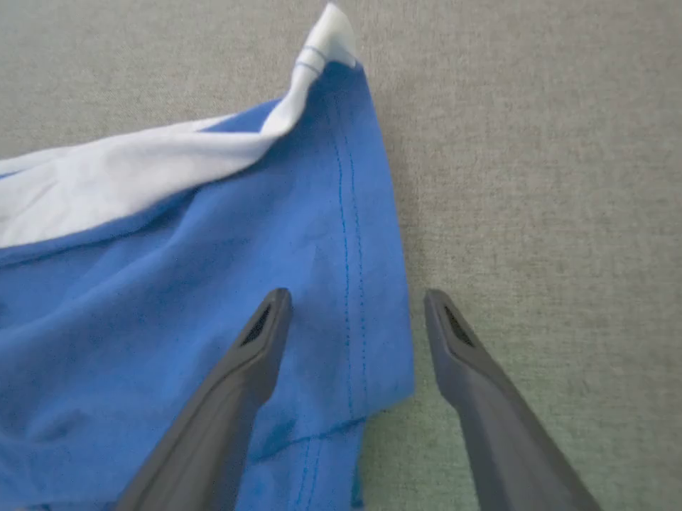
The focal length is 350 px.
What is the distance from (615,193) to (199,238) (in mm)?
150

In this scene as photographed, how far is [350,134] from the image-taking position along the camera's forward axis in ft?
0.43

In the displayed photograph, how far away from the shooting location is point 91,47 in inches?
8.15

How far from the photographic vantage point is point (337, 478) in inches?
4.03

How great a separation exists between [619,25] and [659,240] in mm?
109

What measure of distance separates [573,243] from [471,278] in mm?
38

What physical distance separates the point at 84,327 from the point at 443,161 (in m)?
0.14

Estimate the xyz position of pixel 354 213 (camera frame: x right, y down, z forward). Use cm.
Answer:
(0.4, -1.4, 12.2)

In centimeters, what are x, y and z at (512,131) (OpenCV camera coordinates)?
(6.8, -4.9, 13.5)

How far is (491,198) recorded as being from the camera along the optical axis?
0.13m

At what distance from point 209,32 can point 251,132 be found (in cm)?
10.2

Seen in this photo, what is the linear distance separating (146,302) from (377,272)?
3.13 inches

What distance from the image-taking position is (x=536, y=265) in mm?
117

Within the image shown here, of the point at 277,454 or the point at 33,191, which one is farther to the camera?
the point at 33,191

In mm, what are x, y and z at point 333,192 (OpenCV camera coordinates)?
(-3, -23, 127)

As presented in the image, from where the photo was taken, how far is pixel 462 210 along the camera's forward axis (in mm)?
128

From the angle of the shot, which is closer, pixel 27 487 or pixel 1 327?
pixel 27 487

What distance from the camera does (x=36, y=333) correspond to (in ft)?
0.38

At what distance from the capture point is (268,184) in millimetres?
132

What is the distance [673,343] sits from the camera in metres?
0.10
